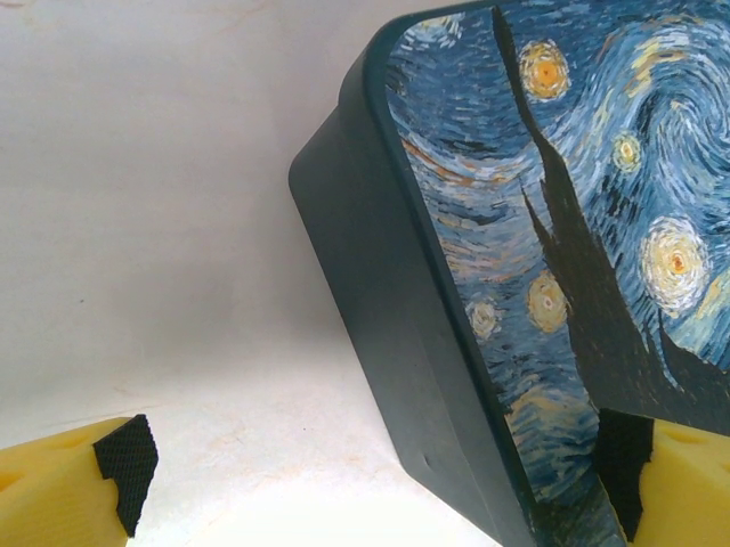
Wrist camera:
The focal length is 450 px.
Prompt: How far are you from the starry-painted box seen at column 456, row 286? Measure from the fingertips. In meters, please.
Response: approx. 0.038 meters

